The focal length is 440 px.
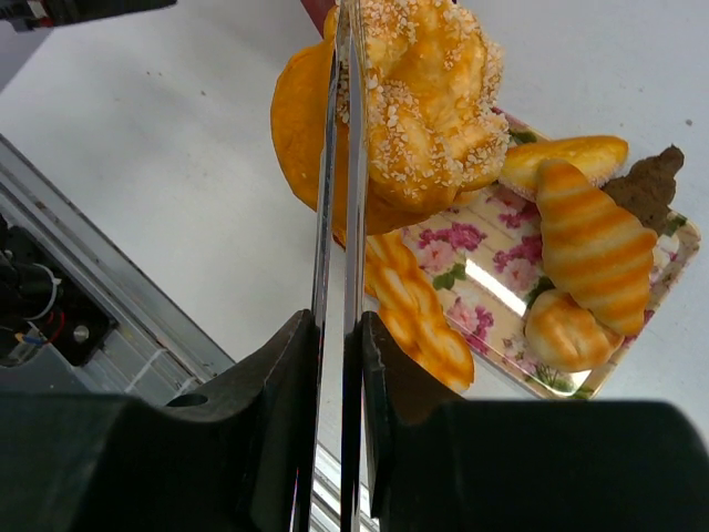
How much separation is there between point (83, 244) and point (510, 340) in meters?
0.507

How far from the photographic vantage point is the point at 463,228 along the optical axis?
0.443m

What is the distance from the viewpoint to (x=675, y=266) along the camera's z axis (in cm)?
39.9

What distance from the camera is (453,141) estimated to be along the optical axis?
0.653 feet

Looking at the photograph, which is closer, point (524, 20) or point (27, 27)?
point (27, 27)

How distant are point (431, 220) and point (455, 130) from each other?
0.827ft

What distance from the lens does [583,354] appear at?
36.5 centimetres

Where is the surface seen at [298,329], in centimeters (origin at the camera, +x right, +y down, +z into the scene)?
(-1.6, 1.6, 12.2)

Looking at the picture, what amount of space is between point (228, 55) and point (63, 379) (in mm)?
435

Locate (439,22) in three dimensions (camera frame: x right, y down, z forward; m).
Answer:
(0.040, -0.117, 0.202)

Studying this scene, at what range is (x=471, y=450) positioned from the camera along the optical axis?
32 mm

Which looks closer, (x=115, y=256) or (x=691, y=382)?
(x=691, y=382)

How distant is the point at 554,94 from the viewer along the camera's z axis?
17.79 inches

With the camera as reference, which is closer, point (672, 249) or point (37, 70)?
point (672, 249)

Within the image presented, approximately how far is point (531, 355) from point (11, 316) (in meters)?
0.543

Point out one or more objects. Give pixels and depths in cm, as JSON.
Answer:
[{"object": "tray", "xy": [487, 321], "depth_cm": 42.6}, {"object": "smooth orange disc", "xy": [294, 123], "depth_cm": 22.2}]

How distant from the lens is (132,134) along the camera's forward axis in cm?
53.9

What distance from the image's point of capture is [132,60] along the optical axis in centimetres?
55.6
